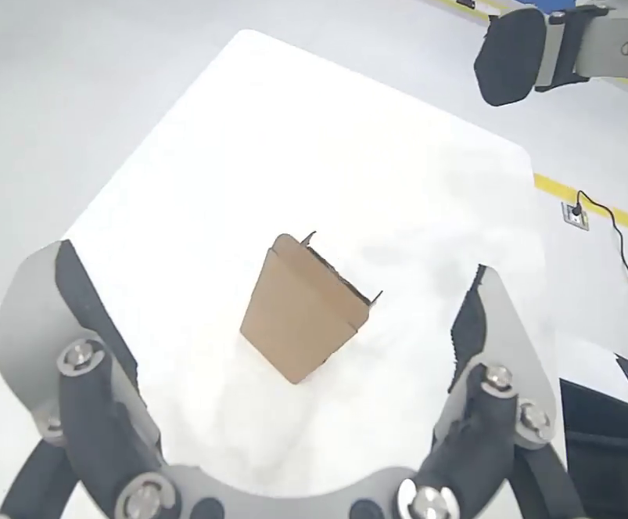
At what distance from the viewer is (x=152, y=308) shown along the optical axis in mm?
365

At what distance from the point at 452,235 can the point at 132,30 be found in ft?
5.636

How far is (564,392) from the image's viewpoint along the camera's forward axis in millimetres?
764

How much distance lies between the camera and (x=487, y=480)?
7.1 centimetres

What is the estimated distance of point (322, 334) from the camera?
0.270 m

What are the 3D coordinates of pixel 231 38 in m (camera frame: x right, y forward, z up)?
(-0.387, 1.696, 1.034)

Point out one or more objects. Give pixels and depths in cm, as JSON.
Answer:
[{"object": "carton", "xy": [299, 318], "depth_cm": 27.5}]

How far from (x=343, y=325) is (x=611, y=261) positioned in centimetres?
180.0

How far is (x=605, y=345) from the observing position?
1.338 m

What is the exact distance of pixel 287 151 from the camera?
1.757 ft

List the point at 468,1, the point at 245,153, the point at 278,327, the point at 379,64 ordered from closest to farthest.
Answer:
1. the point at 278,327
2. the point at 245,153
3. the point at 379,64
4. the point at 468,1

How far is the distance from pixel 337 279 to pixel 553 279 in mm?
1486

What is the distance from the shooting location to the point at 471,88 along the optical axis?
200.8cm

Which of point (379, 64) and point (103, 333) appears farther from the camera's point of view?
point (379, 64)

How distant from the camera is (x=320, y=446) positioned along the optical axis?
34.5 cm

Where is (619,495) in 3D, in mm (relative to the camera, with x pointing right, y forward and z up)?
(564, 679, -433)

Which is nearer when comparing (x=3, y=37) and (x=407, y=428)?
(x=407, y=428)

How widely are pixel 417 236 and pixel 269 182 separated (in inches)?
8.43
